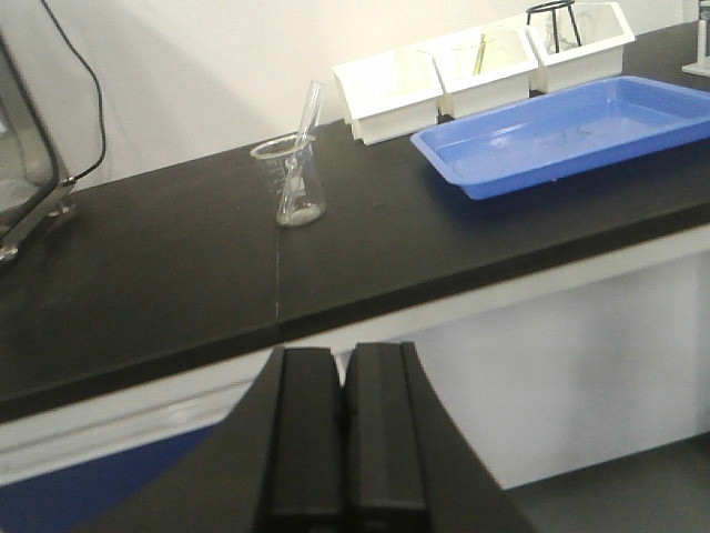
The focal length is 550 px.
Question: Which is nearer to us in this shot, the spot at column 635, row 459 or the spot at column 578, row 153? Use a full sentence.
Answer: In this photo, of the spot at column 635, row 459 and the spot at column 578, row 153, the one closer to the camera is the spot at column 578, row 153.

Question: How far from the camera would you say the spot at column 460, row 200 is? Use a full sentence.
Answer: The distance between the lens and the spot at column 460, row 200 is 63.8 centimeters.

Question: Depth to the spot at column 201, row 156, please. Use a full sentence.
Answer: Seen from the camera, the spot at column 201, row 156 lies at a depth of 117.8 centimeters.

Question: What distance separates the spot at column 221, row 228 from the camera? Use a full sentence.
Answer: The range from the camera to the spot at column 221, row 228 is 75.2 centimeters.

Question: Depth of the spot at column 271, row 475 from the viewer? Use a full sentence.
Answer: The spot at column 271, row 475 sits 7.8 centimeters from the camera.

